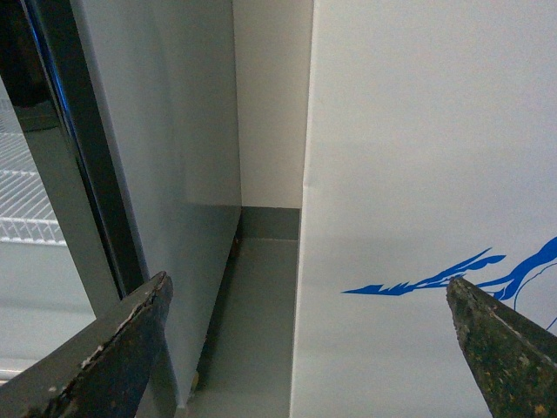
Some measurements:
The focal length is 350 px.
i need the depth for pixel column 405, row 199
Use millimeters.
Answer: 237 millimeters.
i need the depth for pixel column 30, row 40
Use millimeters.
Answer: 198 millimeters.
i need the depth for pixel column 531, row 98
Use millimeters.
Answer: 198 millimeters.
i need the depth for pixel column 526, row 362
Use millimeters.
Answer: 72 millimeters.
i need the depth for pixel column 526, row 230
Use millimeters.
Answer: 246 millimeters.
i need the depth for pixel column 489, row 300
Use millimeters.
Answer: 85 millimeters.
